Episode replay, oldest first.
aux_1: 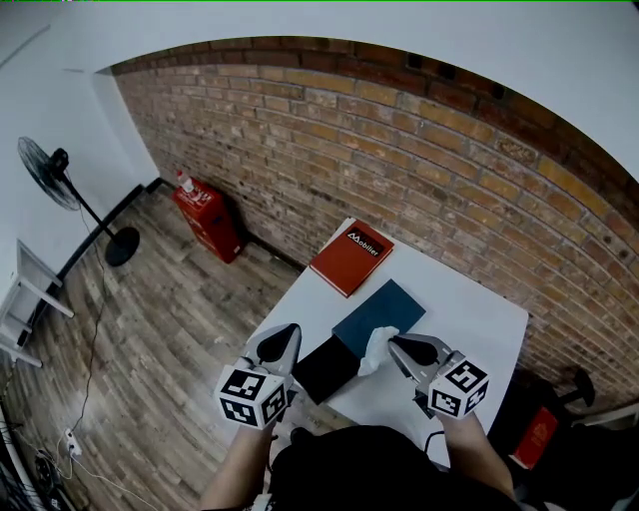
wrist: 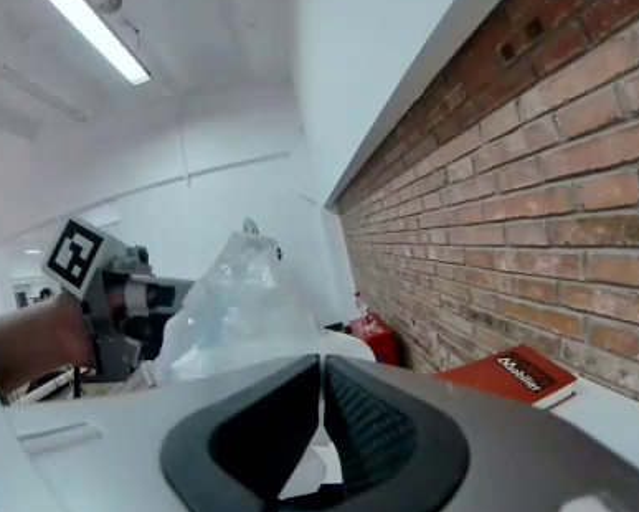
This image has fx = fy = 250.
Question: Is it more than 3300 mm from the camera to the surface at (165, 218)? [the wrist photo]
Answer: no

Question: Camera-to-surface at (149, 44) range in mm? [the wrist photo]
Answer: Somewhere near 1633 mm.

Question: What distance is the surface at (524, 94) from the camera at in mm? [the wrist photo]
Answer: Around 316 mm.

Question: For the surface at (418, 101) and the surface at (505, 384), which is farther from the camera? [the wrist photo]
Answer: The surface at (418, 101) is the more distant one.

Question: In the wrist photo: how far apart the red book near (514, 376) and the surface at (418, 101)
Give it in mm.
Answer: About 761 mm.

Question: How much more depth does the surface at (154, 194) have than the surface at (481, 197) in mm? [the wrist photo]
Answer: Estimated 2076 mm.

